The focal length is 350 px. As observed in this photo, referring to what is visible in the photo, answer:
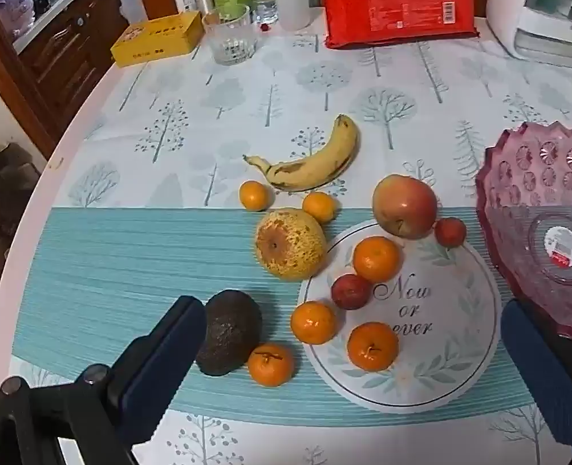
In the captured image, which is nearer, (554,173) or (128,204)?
(554,173)

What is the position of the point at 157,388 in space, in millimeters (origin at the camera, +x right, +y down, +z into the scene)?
(-36, 41, 83)

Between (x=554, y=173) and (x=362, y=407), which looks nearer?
(x=362, y=407)

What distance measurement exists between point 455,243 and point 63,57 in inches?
65.10

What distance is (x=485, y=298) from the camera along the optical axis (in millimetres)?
312

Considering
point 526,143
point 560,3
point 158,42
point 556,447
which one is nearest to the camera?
point 556,447

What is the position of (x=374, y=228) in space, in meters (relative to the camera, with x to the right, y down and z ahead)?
(0.096, -0.004, 0.371)

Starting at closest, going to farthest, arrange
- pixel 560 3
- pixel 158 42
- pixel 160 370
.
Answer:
pixel 160 370, pixel 560 3, pixel 158 42

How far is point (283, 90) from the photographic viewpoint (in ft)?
1.654

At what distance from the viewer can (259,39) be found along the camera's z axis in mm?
594

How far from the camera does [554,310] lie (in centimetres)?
24.5

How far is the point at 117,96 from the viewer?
57.1 centimetres

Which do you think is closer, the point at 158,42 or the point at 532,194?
the point at 532,194

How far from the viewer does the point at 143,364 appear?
8.0 cm

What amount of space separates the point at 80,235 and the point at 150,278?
146 mm

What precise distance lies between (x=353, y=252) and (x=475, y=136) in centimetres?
24.3

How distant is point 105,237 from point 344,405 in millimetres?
348

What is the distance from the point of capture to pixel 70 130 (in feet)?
1.804

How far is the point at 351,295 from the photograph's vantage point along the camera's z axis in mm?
313

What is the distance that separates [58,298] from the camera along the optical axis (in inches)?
15.16

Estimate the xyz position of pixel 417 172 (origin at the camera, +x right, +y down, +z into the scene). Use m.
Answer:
(0.157, -0.072, 0.397)

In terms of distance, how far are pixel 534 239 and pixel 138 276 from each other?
0.458 meters

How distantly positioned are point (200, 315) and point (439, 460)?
0.912 ft
